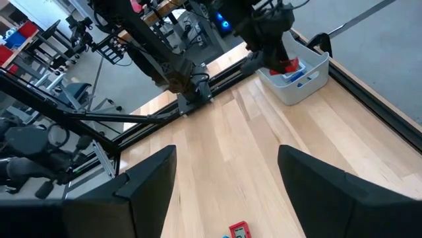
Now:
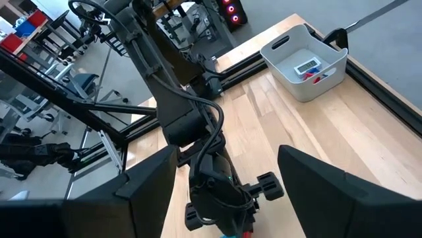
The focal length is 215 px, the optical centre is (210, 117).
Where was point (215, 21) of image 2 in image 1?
[205, 27]
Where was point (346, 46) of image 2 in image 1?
[329, 50]
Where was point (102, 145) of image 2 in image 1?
[94, 155]
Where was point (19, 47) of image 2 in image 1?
[9, 58]
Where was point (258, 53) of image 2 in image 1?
[245, 58]
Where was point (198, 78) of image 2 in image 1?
[188, 84]
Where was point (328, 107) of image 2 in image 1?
[313, 109]
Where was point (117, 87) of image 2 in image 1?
[110, 95]
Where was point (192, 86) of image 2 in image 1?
[182, 93]
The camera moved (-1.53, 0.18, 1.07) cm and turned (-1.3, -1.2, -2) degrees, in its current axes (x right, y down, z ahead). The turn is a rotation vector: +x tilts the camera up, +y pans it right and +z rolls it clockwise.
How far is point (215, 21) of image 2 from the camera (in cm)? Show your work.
In image 1: (205, 27)
Lens distortion: small
With the camera's turn undone = (205, 27) rotated by (1.3, 1.2, 2) degrees = (213, 21)
Parallax in x = 213 − 215 = -2 px, too small to triangulate
Depth by eye ≈ 218.0 cm
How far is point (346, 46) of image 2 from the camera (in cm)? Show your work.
In image 1: (329, 50)
Lens distortion: small
With the camera's turn undone = (329, 50) rotated by (1.3, 1.2, 2) degrees = (338, 48)
Parallax in x = 338 − 346 = -8 px, too small to triangulate
Depth by eye ≈ 57.7 cm
